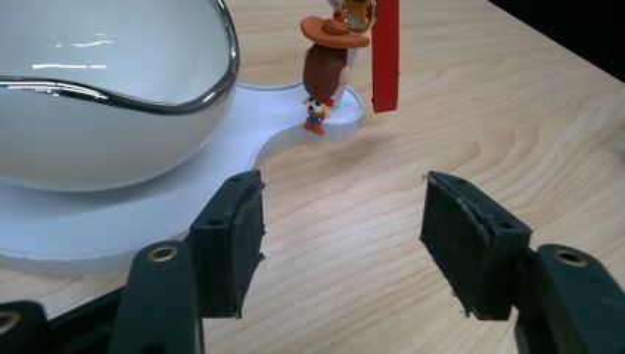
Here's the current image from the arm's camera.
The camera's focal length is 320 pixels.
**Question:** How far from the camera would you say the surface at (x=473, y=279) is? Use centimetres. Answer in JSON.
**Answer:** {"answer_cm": 7.6}

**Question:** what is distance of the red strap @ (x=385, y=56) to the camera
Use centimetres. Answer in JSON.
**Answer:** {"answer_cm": 20.7}

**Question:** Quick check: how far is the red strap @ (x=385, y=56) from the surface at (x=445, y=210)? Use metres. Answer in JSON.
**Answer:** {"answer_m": 0.147}

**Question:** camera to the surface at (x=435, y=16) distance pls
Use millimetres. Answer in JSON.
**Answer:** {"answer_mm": 445}

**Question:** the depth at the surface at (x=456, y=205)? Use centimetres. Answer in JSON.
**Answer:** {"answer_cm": 8.4}

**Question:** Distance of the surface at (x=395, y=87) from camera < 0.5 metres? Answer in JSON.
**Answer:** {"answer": true}

